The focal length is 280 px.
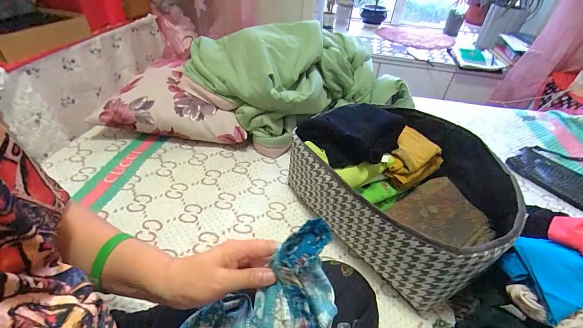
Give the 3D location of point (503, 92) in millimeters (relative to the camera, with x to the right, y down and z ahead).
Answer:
(1166, -392, 1518)

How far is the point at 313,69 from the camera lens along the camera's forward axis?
0.789 m

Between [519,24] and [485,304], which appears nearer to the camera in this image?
[485,304]

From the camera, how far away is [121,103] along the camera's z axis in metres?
0.747

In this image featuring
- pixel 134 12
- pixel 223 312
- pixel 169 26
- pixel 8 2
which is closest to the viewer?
pixel 223 312

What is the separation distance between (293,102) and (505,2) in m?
1.776

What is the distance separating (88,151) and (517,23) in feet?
7.418

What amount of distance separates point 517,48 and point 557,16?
21.5cm

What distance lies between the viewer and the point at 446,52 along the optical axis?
1753mm

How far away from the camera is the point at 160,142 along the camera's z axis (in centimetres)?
78.8

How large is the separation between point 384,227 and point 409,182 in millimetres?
234

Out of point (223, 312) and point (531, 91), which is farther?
point (531, 91)

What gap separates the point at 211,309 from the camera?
1.091 ft

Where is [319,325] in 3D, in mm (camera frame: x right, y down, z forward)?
(29, 168, 286)

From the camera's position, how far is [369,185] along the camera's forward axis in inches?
24.43

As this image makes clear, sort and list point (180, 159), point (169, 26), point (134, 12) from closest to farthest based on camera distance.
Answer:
point (180, 159)
point (134, 12)
point (169, 26)

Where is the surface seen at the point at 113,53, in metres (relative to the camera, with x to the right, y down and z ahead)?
(-0.815, -0.504, 1.266)

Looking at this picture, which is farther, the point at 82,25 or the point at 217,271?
the point at 82,25

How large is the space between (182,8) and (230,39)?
1.011 metres

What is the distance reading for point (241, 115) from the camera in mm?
756

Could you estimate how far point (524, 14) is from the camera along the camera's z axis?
1635mm

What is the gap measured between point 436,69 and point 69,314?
185.9 centimetres

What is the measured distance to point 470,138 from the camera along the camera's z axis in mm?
637
